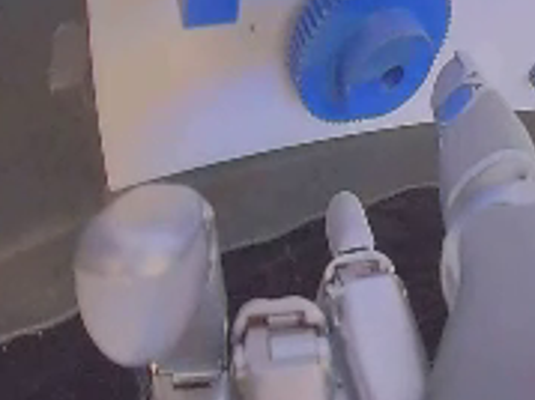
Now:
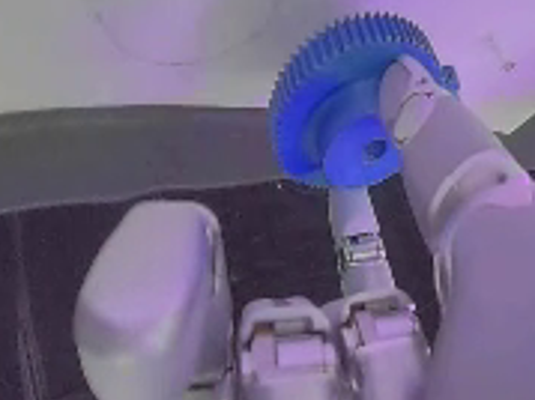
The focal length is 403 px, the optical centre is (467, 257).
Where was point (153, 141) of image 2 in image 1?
[312, 172]
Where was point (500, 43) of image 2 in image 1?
out of view
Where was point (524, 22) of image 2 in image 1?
out of view
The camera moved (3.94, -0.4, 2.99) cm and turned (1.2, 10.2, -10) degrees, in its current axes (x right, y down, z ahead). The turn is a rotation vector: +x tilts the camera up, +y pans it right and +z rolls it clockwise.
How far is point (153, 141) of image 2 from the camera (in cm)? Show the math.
Same point in image 1: (312, 172)
Lens distortion: too large to triangulate
Depth ≈ 15.1 cm
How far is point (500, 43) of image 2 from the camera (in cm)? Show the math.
Same point in image 1: out of view, so can't triangulate
Depth ≈ 23.2 cm
